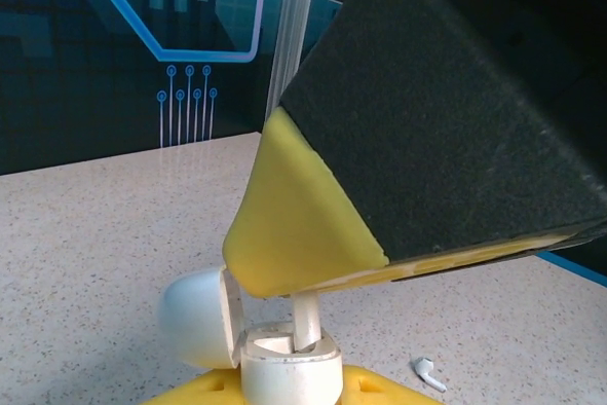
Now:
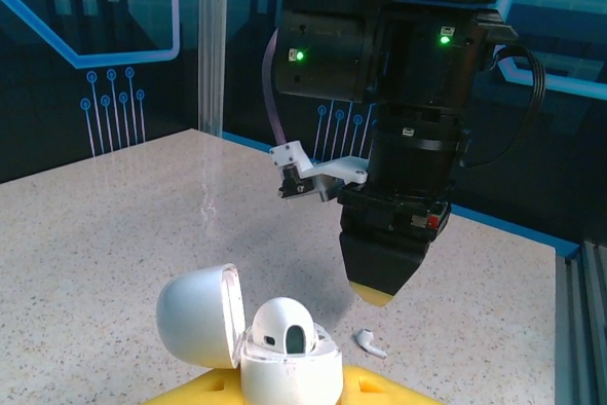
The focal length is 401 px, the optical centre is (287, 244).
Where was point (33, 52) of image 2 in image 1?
[122, 42]
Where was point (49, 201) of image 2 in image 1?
[116, 185]
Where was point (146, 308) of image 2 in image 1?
hidden
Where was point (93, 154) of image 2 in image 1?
[161, 145]
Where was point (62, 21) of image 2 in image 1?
[153, 14]
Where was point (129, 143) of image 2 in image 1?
[196, 139]
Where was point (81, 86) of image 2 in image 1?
[160, 79]
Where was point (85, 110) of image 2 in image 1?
[161, 102]
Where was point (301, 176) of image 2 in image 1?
moved
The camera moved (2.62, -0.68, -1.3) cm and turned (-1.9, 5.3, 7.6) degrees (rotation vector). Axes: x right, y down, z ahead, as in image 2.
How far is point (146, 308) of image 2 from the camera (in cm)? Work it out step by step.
Match in image 1: hidden, so can't triangulate
Estimated depth: about 38.3 cm
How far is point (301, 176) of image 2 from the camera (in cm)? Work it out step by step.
Match in image 1: it moved, so can't triangulate
Estimated depth: about 30.5 cm
